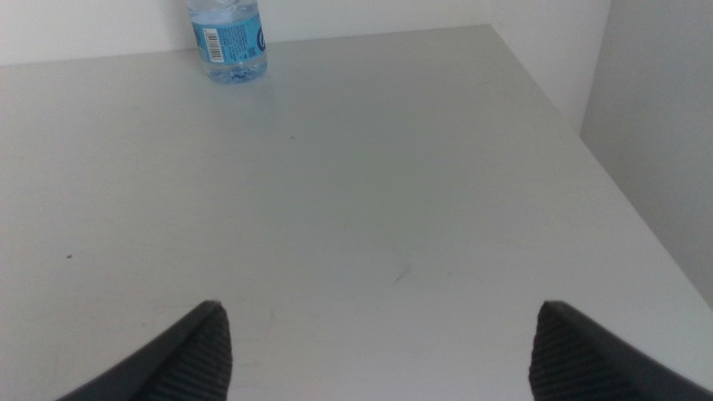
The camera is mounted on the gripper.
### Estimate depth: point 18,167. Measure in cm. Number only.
41.2

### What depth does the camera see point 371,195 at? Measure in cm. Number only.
36.2

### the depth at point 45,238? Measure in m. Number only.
0.343

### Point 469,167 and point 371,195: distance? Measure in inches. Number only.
3.2

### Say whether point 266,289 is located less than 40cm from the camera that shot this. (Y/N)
Y

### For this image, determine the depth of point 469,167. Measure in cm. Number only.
38.2

